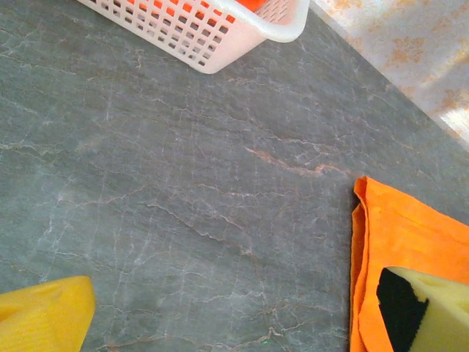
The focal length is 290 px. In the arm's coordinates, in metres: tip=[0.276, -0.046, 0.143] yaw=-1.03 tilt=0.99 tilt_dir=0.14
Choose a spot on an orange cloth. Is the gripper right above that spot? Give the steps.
Orange cloth: pixel (399, 231)
Where the gripper would land: (138, 295)
Gap right in the picture ≈ 0.288 m
Gap up in the picture ≈ 0.073 m
Picture right, in the arm's axes = (cos(yaw), sin(yaw)) = (cos(-1.03), sin(-1.03)) = (0.515, -0.857)
Picture up, in the arm's axes = (-sin(yaw), cos(yaw)) = (0.857, 0.515)
Move = gap right * picture right + gap up * picture up = 0.288 * (0.515, -0.857) + 0.073 * (0.857, 0.515) = (0.211, -0.209) m
Target = tip + move = (0.276, -0.046) + (0.211, -0.209) = (0.487, -0.255) m
Length of the move = sqrt(0.211^2 + (-0.209)^2) = 0.297 m
Lined up (within 0.02 m)? 0.297 >= 0.02, so no
